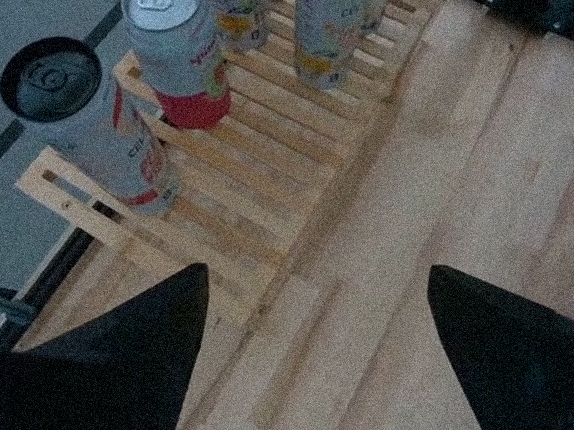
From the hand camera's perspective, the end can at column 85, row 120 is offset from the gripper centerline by 0.03 m up.
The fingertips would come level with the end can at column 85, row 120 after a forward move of 0.12 m.
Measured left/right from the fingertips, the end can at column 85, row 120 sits 0.12 m left.
